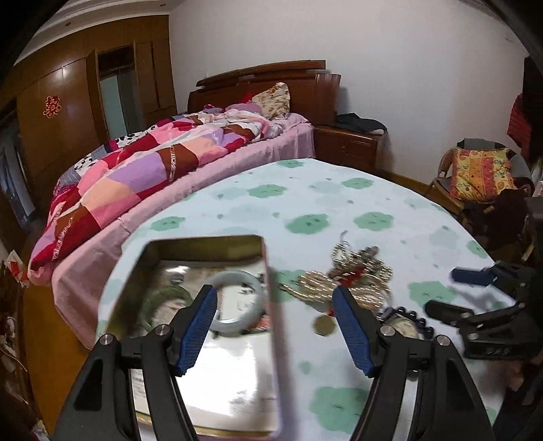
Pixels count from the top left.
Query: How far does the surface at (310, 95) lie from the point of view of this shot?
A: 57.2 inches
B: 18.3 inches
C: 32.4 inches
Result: A
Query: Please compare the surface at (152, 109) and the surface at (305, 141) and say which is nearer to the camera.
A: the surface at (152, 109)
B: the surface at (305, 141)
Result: B
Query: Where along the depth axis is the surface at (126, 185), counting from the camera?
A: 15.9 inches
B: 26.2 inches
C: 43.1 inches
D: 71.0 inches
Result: B
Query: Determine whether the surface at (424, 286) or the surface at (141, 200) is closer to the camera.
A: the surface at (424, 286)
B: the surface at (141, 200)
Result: A
